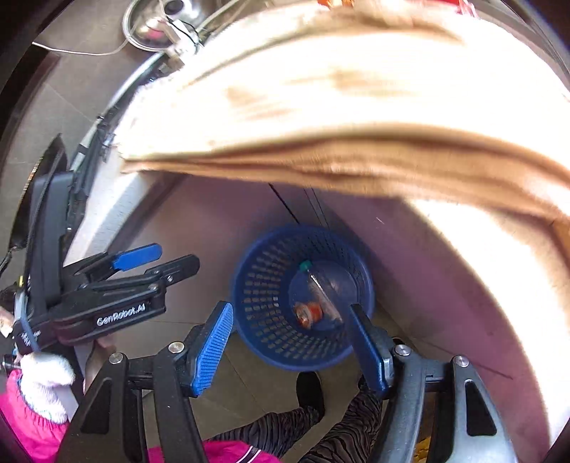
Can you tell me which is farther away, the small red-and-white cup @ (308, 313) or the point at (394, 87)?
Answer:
The farther one is the small red-and-white cup @ (308, 313).
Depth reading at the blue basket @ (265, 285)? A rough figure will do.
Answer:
Its depth is about 0.45 m.
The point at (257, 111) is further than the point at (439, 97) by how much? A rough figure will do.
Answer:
0.06 m farther.
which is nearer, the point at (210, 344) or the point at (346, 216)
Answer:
The point at (210, 344) is the nearer one.
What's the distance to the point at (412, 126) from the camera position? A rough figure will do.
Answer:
I'd estimate 0.08 m.
